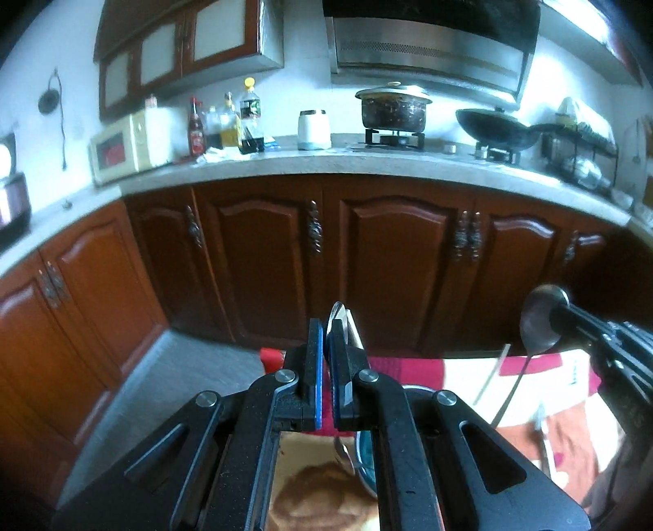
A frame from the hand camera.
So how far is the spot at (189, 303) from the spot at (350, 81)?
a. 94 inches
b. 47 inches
b. 47 inches
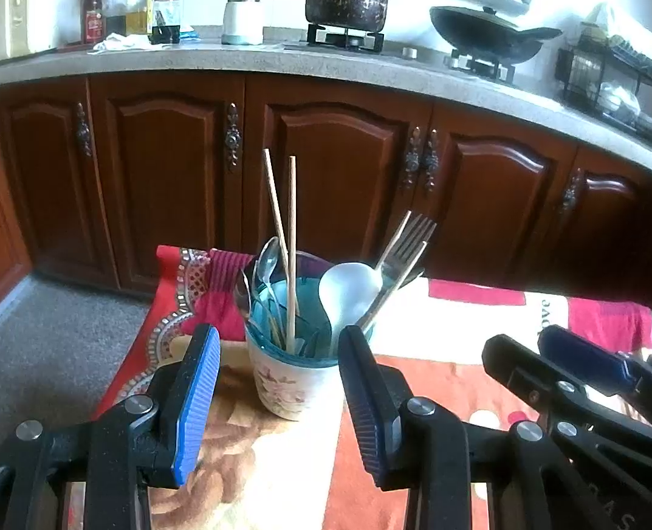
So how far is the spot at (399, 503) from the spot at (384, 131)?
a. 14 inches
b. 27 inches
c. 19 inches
b. 27 inches
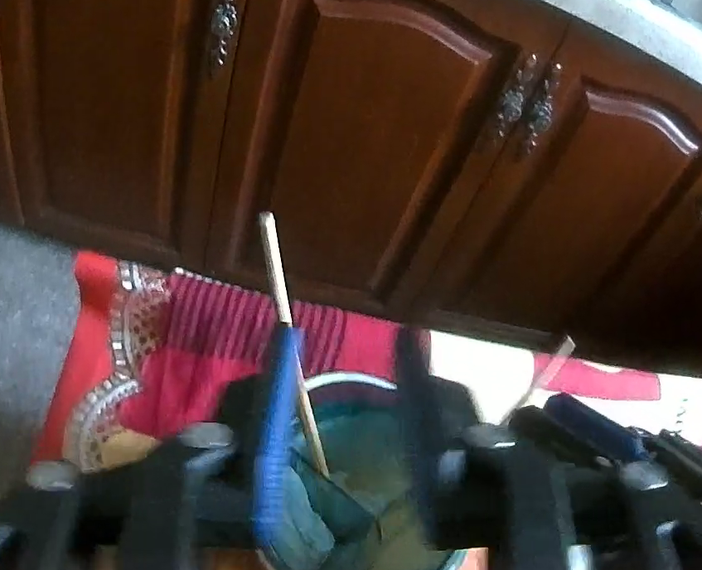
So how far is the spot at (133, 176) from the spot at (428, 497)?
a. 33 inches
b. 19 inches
a. 33 inches
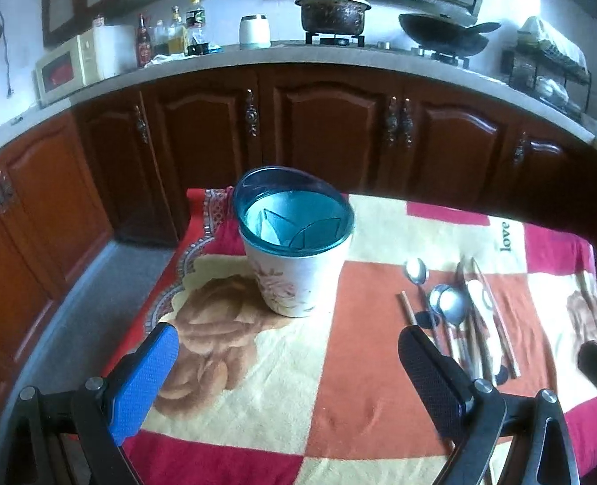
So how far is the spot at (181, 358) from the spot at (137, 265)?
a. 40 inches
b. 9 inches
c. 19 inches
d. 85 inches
a. 40 inches
